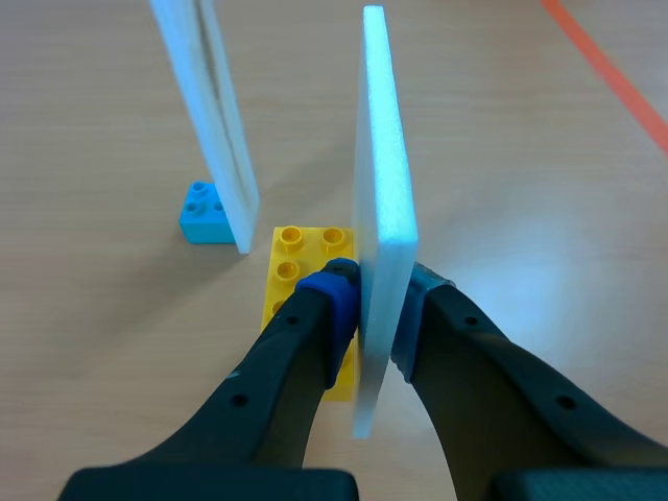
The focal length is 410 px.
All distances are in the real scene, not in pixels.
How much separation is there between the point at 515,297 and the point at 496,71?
0.696ft

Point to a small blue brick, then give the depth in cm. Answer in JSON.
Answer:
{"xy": [206, 212], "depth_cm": 22.0}

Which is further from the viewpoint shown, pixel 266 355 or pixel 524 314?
pixel 524 314

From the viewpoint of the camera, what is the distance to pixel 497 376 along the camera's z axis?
75 mm

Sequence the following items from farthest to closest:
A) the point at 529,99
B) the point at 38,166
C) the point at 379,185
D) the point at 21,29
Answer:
the point at 21,29 → the point at 529,99 → the point at 38,166 → the point at 379,185

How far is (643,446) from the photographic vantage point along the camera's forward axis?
0.057 m

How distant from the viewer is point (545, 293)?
0.701ft

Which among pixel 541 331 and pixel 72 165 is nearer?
pixel 541 331

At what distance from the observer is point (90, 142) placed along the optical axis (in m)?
0.285

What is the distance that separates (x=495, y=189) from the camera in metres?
0.256

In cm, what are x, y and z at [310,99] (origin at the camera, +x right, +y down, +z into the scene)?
(-2.1, -12.0, 30.9)

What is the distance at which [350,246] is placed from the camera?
0.554 feet

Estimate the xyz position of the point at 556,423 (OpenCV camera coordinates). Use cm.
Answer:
(3.3, 2.5, 6.2)

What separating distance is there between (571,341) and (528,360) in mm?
147

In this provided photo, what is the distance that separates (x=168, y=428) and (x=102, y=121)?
0.234 meters

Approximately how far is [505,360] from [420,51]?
337mm

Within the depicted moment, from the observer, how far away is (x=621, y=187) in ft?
0.844

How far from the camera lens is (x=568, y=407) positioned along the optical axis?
6.7 centimetres
